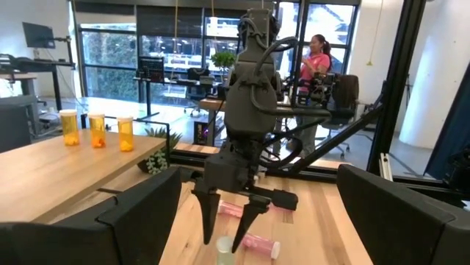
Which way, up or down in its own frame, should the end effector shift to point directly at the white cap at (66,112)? down
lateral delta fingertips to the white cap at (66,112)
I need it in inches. left by 12.1
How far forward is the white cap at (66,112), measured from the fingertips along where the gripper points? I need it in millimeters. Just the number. 298
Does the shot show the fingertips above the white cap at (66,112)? no
